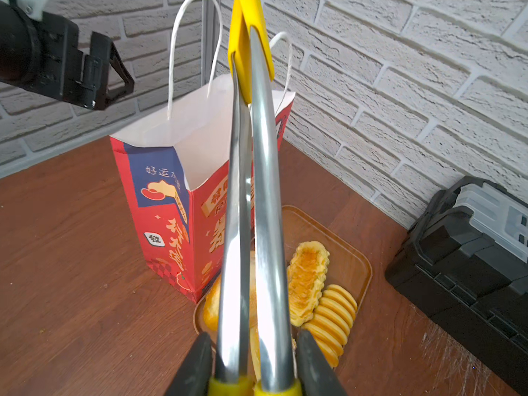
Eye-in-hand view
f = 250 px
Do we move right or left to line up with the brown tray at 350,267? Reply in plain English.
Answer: Compared with the jaws, the brown tray at 350,267 is off to the right.
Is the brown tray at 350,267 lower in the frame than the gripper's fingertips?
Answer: No.
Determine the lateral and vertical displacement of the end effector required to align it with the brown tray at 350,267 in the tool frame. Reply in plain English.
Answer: The in-plane displacement from the gripper axis to the brown tray at 350,267 amounts to 18.4 cm right and 23.6 cm down.
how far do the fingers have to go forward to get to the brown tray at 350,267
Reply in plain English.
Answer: The brown tray at 350,267 lies ahead of the gripper tips, along the gripper axis, by 33.2 cm.
